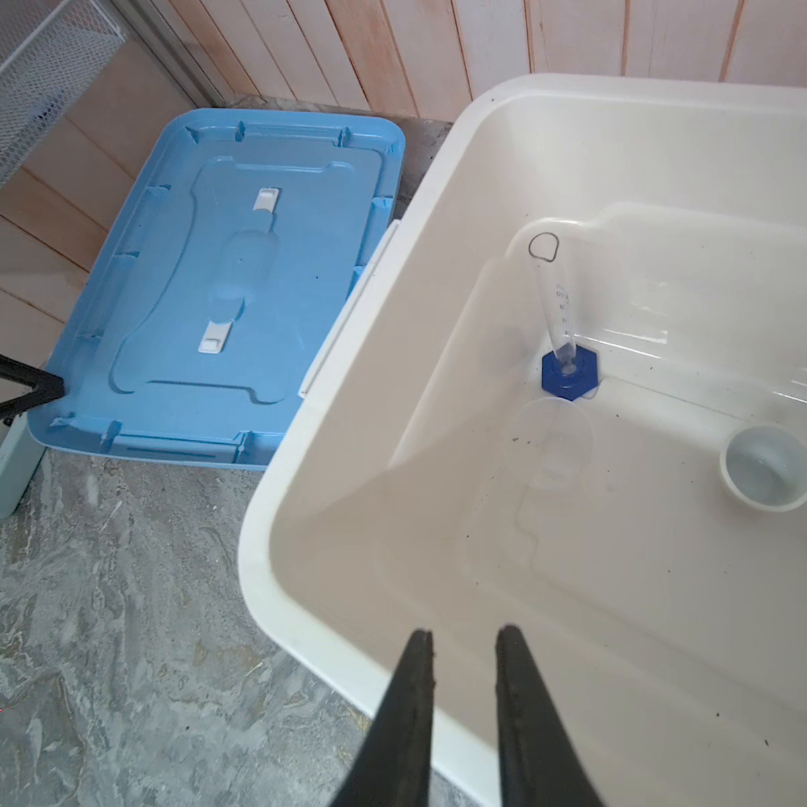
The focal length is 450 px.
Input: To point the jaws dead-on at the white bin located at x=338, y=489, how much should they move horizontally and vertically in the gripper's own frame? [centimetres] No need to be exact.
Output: 5 to the left / 3 down
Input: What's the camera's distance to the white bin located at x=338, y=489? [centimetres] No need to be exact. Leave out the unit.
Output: 19
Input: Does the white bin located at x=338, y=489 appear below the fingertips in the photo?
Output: no
